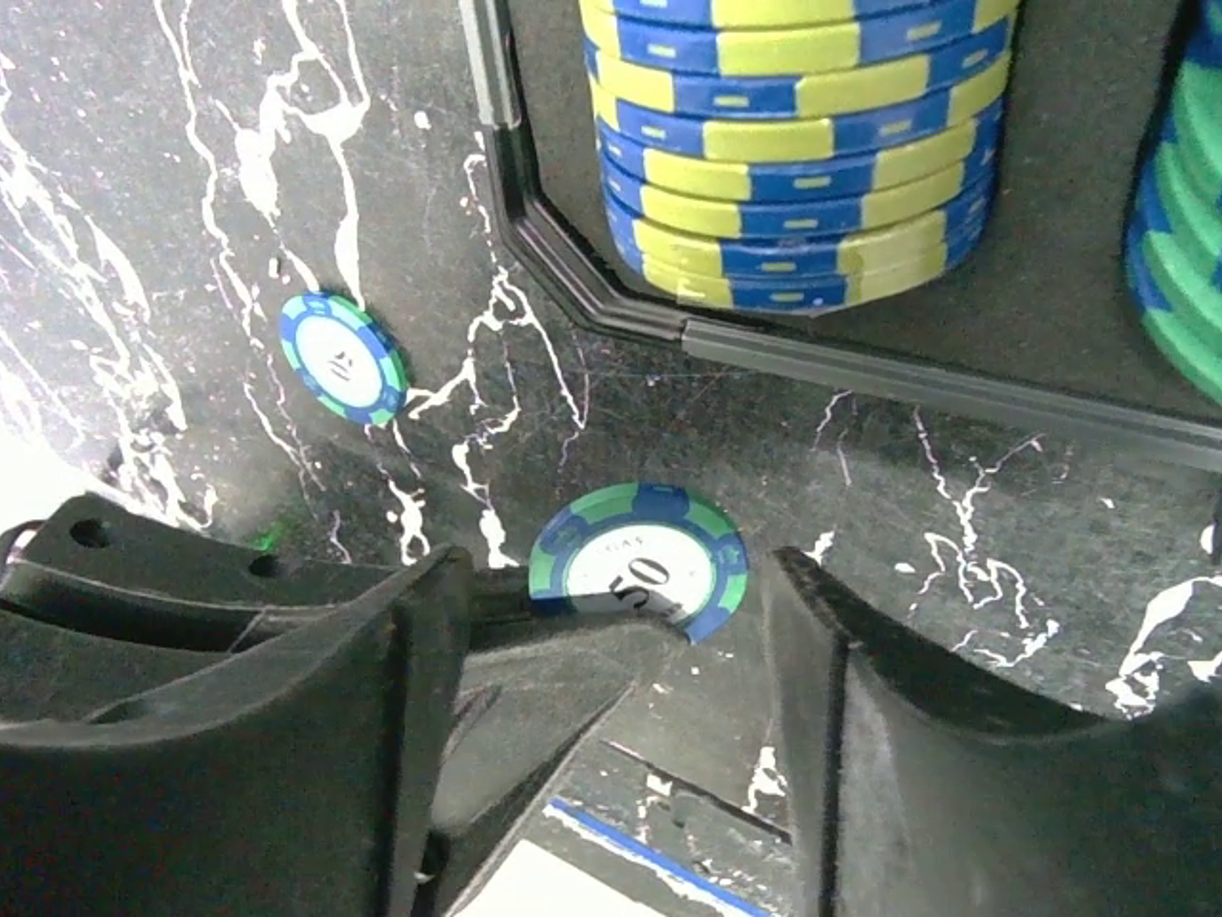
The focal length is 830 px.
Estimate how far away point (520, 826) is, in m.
0.164
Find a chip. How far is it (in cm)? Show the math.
Position in the image: (640, 549)
Endpoints: (538, 535), (746, 575)
Apparent span = √((746 - 538)² + (575 - 535)²) = 212 px
Physical span ≈ 3.9 cm
Distance = focal length × physical span / apparent span = 830 × 3.9 / 212 = 15.3 cm
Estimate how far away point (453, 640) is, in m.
0.134
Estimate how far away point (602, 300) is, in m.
0.104
